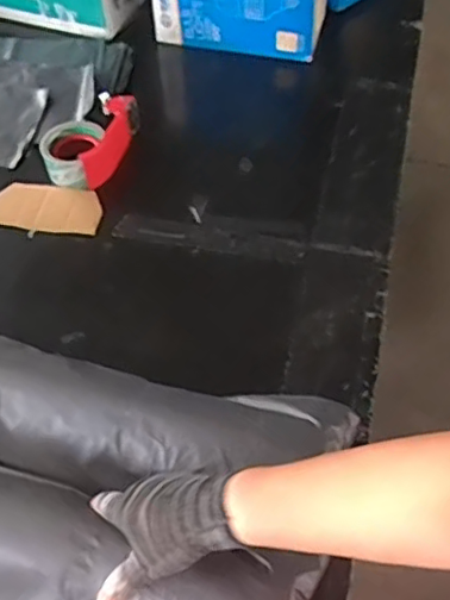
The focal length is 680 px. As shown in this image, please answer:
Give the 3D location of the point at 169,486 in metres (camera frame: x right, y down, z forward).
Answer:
(-0.044, 0.148, 0.527)

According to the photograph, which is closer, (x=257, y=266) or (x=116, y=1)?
(x=257, y=266)

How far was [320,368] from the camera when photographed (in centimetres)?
80.1

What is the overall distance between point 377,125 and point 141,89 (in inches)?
18.64

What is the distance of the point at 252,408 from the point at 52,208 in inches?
18.08

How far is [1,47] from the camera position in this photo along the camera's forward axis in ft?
4.04

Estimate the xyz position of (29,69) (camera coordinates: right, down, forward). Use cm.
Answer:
(-31.7, -37.2, 115.6)

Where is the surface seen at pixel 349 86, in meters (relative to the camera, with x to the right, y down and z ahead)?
(0.217, -0.368, 1.203)

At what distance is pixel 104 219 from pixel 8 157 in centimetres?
20.7

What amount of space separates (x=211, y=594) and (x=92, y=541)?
112 mm

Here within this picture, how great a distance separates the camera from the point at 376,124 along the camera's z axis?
112.3 centimetres

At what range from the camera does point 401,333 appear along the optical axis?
2010 millimetres

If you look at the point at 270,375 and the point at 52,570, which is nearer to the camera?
the point at 52,570

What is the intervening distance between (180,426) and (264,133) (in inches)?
30.09

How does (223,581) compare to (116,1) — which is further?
(116,1)

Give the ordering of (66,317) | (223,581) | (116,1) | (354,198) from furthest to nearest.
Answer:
1. (116,1)
2. (354,198)
3. (66,317)
4. (223,581)

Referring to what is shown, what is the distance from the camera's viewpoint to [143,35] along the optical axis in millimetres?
1281

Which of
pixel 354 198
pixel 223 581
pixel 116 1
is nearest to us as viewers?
pixel 223 581

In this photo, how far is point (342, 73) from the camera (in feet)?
4.14

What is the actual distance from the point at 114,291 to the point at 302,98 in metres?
0.56

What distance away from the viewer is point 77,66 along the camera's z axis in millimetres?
1180

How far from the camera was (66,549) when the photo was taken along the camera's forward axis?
22.33 inches

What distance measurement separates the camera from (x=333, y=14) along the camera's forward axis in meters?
1.37
